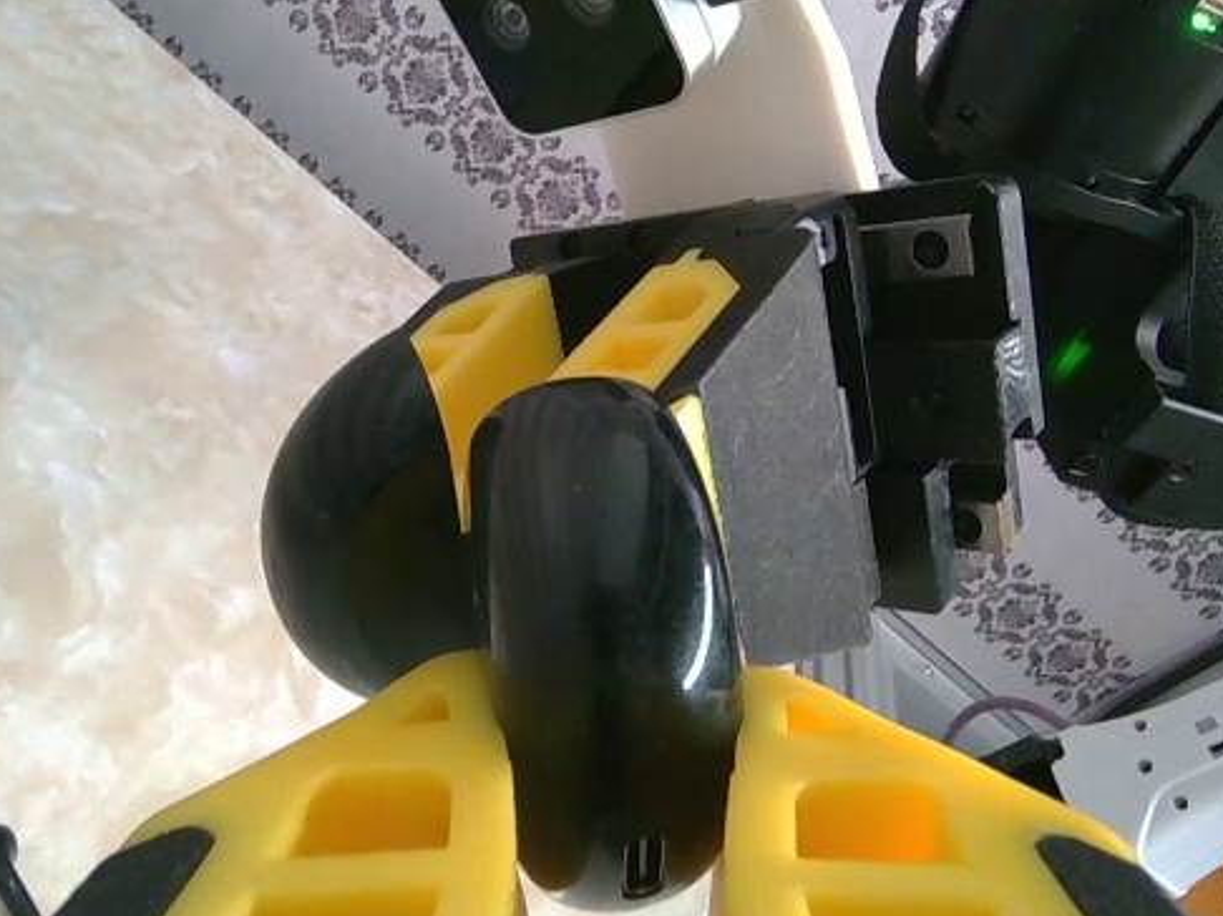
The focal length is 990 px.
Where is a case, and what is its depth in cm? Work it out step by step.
Location: (595, 622)
Endpoints: (579, 377), (646, 894)
Apparent size = √((646 - 579)² + (894 - 377)²) = 521 px
Real size ≈ 4.1 cm
Depth = focal length · real size / apparent size = 990 · 4.1 / 521 = 7.8 cm
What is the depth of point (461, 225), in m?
0.703
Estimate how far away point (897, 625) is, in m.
0.775
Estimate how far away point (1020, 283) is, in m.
0.152
